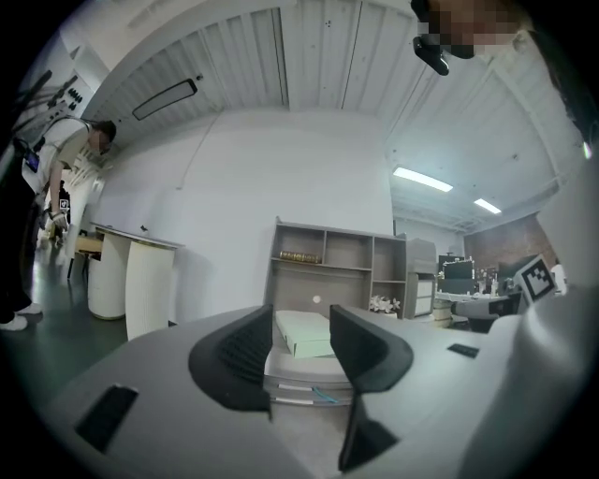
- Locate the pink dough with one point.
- I can't find the pink dough in this picture.
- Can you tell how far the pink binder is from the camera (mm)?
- This photo doesn't show any pink binder.
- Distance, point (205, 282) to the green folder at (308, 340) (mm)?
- 897 mm
